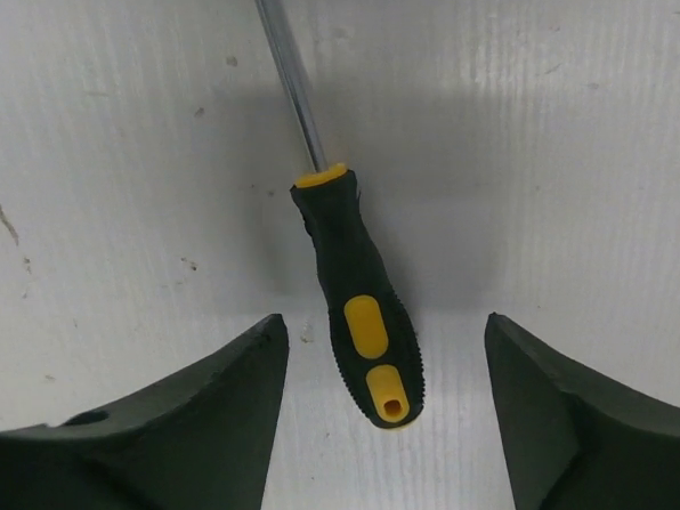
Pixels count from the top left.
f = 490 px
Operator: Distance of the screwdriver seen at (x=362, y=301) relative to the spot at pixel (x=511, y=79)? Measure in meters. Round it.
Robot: 0.07
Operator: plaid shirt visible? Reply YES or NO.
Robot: NO
